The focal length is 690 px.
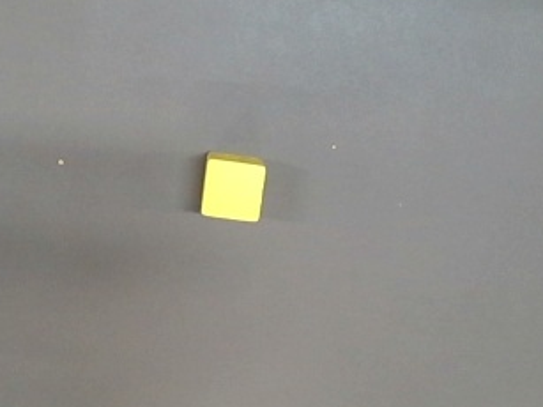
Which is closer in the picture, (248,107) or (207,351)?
(248,107)

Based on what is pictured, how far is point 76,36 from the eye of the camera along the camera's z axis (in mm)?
579

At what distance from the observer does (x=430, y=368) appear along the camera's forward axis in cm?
67.2

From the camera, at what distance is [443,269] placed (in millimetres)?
651

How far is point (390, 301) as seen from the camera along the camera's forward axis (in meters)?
0.654

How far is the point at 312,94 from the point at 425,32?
10.9 cm

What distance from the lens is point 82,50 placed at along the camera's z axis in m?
0.582

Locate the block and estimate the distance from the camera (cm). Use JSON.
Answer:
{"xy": [232, 188], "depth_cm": 56.9}

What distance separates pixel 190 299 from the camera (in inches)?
25.17

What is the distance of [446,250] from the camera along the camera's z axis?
2.123 ft

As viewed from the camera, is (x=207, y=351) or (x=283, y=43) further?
(x=207, y=351)

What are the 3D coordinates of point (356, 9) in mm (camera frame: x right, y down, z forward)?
(72, -166, 593)

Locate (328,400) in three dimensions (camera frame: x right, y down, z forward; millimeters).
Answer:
(53, 191, 672)

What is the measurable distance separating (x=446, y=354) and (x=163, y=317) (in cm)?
27.1

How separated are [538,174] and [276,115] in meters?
0.241

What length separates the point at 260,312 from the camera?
0.647 m

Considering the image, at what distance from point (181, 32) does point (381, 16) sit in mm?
172
